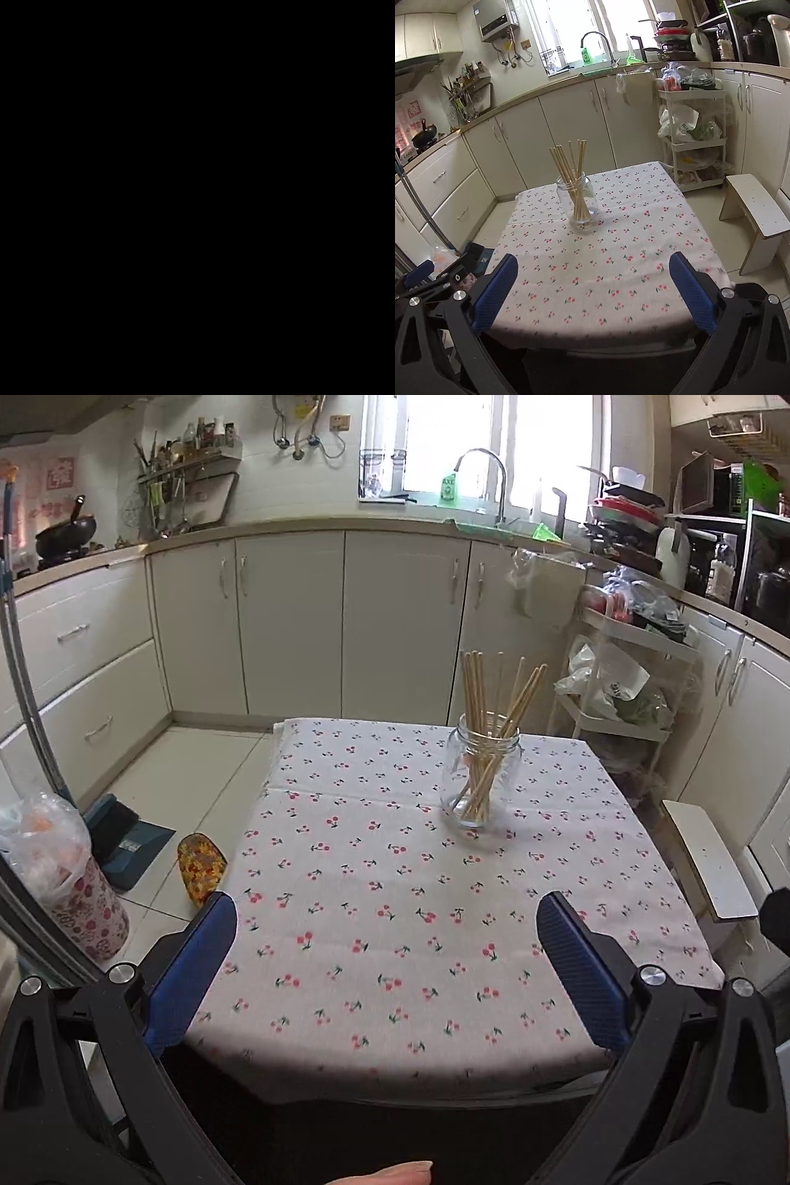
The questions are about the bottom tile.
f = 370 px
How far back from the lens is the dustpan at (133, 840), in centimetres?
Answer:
approximately 83.7 centimetres
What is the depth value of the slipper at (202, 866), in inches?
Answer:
approximately 28.1 inches
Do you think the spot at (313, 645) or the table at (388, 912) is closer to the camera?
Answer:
the table at (388, 912)
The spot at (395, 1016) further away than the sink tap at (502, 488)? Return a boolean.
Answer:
false
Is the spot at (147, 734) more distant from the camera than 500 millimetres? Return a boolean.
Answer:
true
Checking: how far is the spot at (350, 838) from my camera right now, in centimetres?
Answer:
approximately 40.1 centimetres
